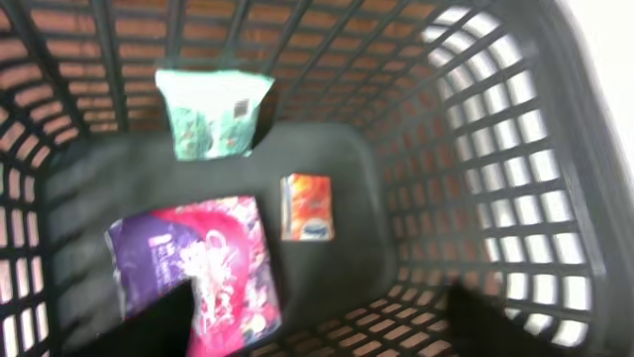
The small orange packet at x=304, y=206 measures 5.7 cm across.
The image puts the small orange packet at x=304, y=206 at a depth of 35.5 cm.
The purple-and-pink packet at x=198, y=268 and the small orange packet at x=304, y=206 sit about 13.1 cm from each other.
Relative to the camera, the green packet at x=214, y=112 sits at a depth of 25.9 cm.
